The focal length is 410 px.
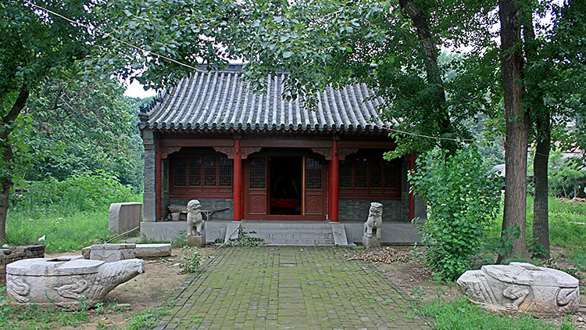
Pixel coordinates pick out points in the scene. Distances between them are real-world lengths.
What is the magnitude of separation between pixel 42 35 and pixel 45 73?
0.76 m

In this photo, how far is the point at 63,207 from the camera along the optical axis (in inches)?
615

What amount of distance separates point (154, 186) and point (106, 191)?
25.4 ft

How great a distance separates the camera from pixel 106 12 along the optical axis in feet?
20.0

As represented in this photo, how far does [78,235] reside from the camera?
10.8 m

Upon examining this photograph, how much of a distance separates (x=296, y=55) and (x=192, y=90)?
27.4 ft

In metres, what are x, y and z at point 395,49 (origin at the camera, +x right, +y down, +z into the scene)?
(2.08, -2.34, 8.28)

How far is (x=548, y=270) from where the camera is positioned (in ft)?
17.3

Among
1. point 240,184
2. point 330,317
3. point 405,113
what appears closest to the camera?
point 330,317

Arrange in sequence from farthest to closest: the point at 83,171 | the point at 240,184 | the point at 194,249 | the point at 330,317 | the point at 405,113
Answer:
the point at 83,171 → the point at 240,184 → the point at 194,249 → the point at 405,113 → the point at 330,317

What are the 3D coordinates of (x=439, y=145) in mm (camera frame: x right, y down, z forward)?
(2857, -373, 7965)

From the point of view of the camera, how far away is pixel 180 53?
20.2 ft

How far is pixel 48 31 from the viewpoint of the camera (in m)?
7.61

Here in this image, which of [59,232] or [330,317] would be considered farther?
[59,232]

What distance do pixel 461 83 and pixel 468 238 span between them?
323 cm

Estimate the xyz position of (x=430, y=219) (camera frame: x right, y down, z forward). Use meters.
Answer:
(2.32, 0.92, 6.90)

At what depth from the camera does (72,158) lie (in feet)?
60.1

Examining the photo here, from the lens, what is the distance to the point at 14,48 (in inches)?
299

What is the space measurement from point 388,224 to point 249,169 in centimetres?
447

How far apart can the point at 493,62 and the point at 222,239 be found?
776 centimetres

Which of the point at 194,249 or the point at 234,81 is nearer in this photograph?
the point at 194,249

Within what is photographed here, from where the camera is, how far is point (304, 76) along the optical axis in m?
6.22

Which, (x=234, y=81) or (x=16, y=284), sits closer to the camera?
(x=16, y=284)
